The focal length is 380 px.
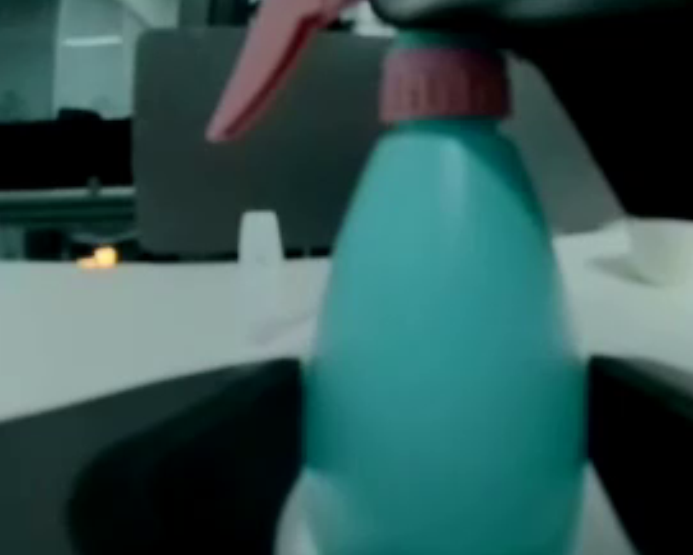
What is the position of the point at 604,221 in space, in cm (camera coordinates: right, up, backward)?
(36.7, 6.6, -46.9)

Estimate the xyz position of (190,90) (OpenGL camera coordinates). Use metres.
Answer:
(-0.167, 0.180, -0.363)

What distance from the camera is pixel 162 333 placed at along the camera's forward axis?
27.6cm

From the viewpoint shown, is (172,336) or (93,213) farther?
(93,213)

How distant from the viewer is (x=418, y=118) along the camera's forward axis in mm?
74

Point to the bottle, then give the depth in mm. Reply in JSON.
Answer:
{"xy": [441, 387], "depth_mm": 54}

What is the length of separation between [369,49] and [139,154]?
0.871ft

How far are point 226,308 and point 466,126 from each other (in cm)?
27.9

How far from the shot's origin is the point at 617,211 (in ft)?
1.529

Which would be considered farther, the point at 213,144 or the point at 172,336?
the point at 213,144

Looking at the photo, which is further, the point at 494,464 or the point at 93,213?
the point at 93,213

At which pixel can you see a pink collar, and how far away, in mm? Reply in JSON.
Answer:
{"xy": [446, 85], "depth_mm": 69}

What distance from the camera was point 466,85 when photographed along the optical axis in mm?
69

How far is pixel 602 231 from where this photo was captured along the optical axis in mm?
475

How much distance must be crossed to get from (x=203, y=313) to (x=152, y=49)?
0.269 m

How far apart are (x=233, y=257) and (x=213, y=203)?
6.3 cm

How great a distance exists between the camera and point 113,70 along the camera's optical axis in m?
1.001

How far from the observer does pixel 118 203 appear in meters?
1.234

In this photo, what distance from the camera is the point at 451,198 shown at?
0.235 ft
